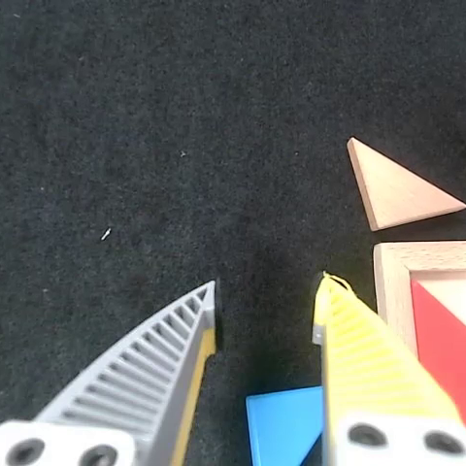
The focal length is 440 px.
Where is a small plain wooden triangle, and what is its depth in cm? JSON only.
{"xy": [394, 188], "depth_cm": 15.6}
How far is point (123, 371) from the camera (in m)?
0.092
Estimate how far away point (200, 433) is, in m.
0.144
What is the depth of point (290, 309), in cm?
15.4
